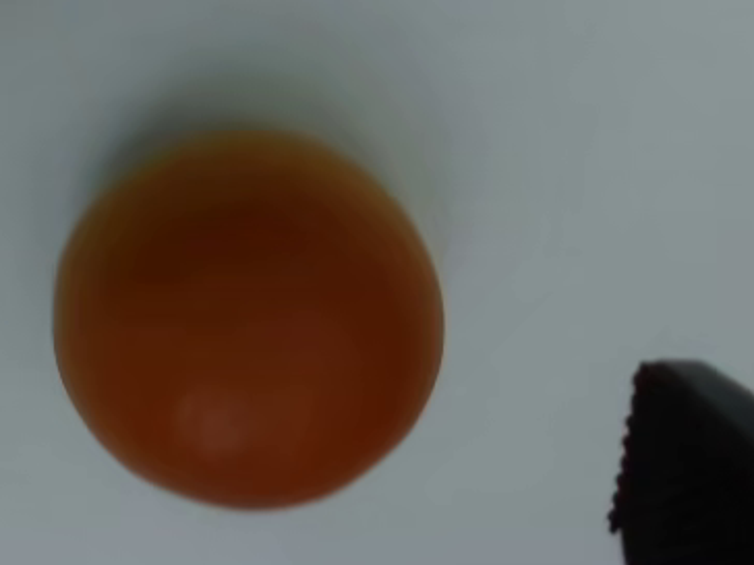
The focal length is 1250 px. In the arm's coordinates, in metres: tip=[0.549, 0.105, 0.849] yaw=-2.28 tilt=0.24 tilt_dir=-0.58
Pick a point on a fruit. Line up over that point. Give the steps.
Fruit: at (247, 315)
Going straight down, the gripper lands at: (231, 197)
Gap right in the picture ≈ 0.002 m
Gap up in the picture ≈ -0.018 m
Picture right, in the arm's axes = (cos(yaw), sin(yaw)) = (cos(-2.28), sin(-2.28)) = (-0.651, -0.759)
Picture up, in the arm's axes = (-sin(yaw), cos(yaw)) = (0.759, -0.651)
Move = gap right · picture right + gap up · picture up = 0.002 · (-0.651, -0.759) + (-0.018) · (0.759, -0.651) = (-0.015, 0.010) m
Goal = tip + move = (0.549, 0.105) + (-0.015, 0.010) = (0.534, 0.115) m
Length of the move = √((-0.015)² + 0.010²) = 0.018 m
Already lined up (within 0.02 m)? 0.018 < 0.02, so yes
